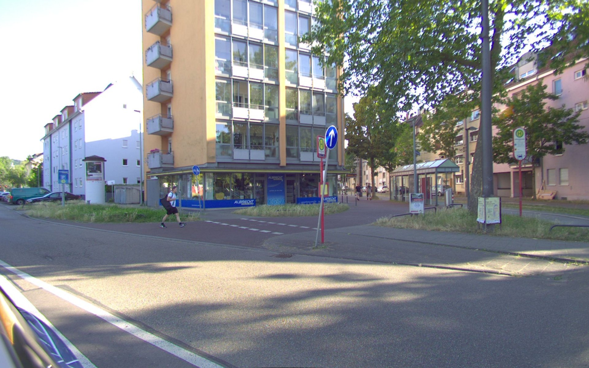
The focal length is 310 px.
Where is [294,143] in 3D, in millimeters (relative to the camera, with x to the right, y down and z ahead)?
(346, -3068, 24152)

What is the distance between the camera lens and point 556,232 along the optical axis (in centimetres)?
923

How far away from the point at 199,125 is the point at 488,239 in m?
18.3

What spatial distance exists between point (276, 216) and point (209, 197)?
6.53 metres

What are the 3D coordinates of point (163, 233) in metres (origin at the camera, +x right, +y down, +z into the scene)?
(-4.63, 1.80, 11.20)

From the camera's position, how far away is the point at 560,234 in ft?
29.9

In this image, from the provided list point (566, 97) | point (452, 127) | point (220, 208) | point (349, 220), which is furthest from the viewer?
point (452, 127)

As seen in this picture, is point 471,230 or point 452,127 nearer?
point 471,230

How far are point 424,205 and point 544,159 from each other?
25.3 m

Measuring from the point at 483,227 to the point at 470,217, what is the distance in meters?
1.71

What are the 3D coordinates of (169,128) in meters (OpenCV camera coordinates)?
(-9.48, -4.13, 24.01)

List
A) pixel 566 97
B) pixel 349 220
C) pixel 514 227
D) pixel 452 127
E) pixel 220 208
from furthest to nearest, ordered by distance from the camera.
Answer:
pixel 452 127
pixel 566 97
pixel 220 208
pixel 349 220
pixel 514 227

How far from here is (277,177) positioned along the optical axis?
2337 centimetres

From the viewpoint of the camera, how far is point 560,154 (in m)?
28.6

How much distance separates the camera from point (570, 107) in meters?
27.5

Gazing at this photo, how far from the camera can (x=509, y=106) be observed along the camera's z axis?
27290mm

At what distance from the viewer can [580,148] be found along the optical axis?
87.3ft

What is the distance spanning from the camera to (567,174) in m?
27.9

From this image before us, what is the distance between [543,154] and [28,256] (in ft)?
110

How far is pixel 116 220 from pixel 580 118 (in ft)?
119

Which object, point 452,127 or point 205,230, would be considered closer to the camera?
point 205,230

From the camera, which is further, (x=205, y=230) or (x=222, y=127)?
(x=222, y=127)

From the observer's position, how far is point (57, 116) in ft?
184
